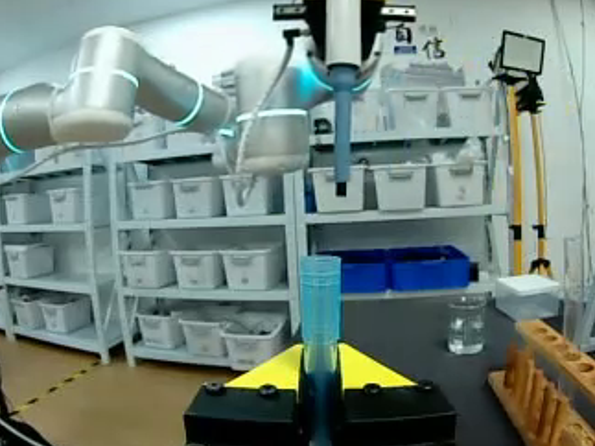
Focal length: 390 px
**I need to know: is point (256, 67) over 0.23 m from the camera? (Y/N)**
Y

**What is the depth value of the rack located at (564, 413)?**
Depth: 0.25 m.

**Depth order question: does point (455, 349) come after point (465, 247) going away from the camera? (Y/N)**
N

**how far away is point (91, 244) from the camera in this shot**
Depth: 2.29 m.

